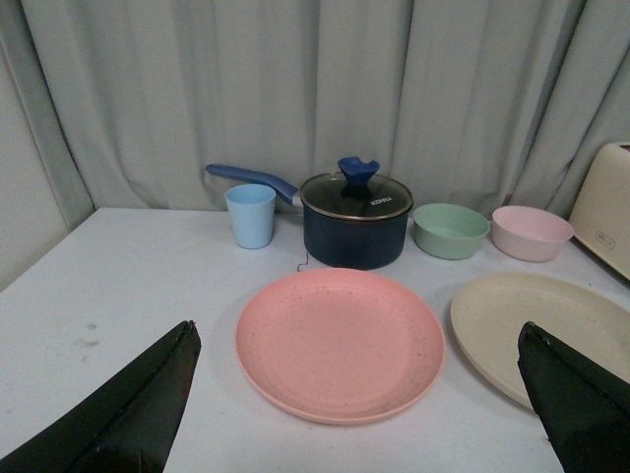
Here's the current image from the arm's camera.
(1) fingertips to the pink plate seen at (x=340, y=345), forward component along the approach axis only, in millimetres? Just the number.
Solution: 250
